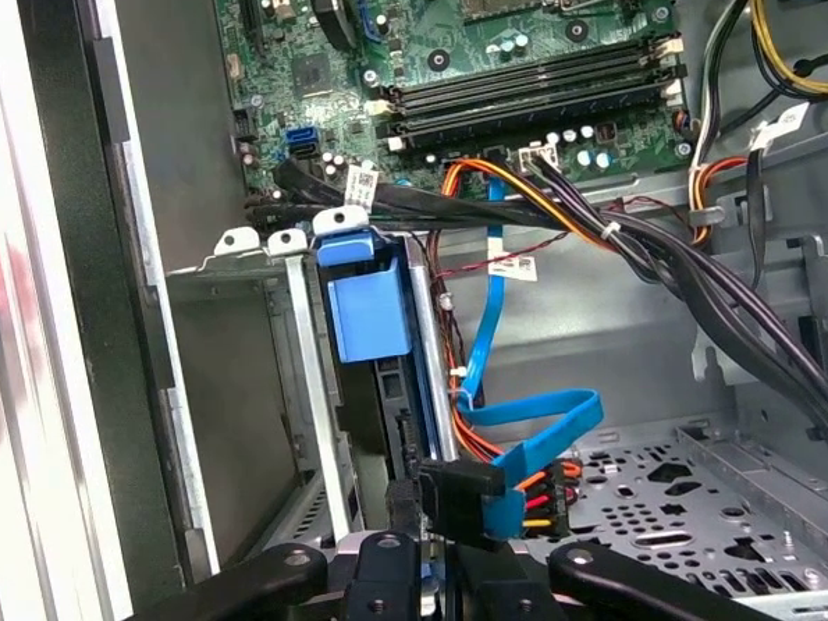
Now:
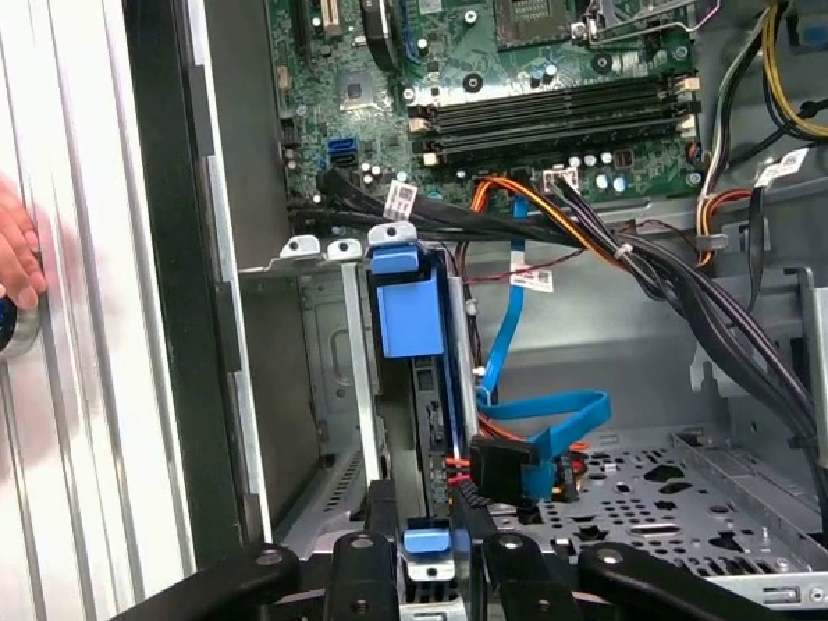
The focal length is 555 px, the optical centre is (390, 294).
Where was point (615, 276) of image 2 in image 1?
[605, 260]
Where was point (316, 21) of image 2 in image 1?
[266, 3]
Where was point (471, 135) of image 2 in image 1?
[439, 116]
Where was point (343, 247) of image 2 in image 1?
[285, 238]
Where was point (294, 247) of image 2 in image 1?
[229, 241]
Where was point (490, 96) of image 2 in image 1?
[458, 73]
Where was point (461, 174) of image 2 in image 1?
[430, 159]
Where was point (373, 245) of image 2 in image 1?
[320, 235]
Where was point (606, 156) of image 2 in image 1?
[586, 130]
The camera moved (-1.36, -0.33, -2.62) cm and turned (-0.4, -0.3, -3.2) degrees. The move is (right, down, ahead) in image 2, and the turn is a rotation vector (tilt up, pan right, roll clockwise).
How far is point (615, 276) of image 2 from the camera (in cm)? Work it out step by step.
Match in image 1: (605, 260)
Lens distortion: small
Without the rotation = (605, 260) rotated by (0.4, 0.3, 3.2) degrees = (610, 268)
Disparity in y = 268 - 276 = -8 px, too small to triangulate
Depth ≈ 34.1 cm
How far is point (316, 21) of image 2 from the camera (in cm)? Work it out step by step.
Match in image 1: (266, 3)
Lens distortion: small
Without the rotation = (266, 3) rotated by (0.4, 0.3, 3.2) degrees = (285, -8)
Disparity in x = 285 - 316 = -31 px
Pixels from centre = 285 - 390 = -105 px
Depth = (focal length · move right - pixels from centre · move ahead) / disparity = (555 · (-1.36) - (-105) · (-2.62)) / (-31) = (-754.8 - 275.1) / (-31) = -1029.9 / (-31) = 33.2 cm
